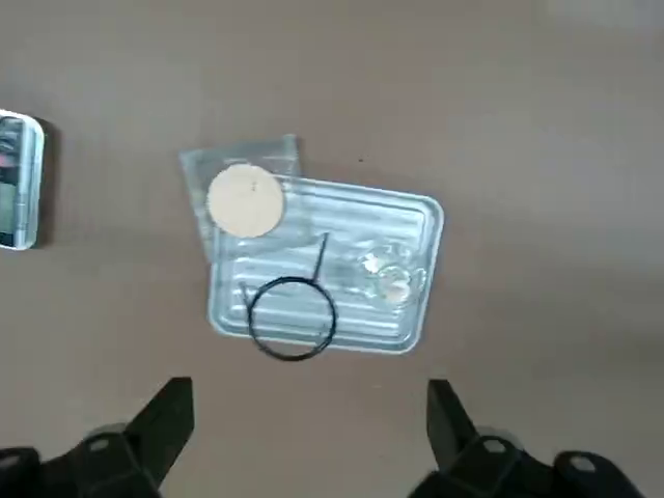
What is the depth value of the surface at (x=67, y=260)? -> approximately 46.9 cm
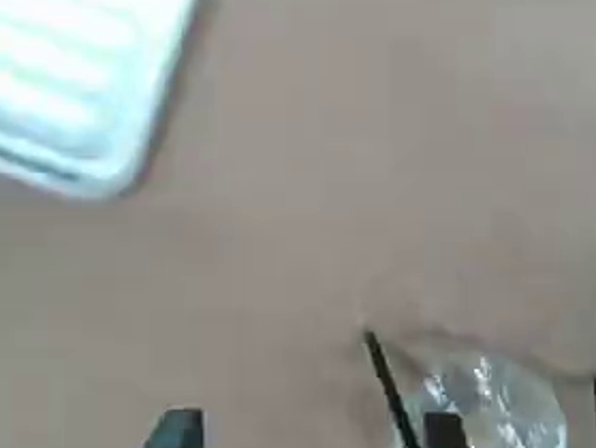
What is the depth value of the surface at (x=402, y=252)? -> approximately 39.8 cm
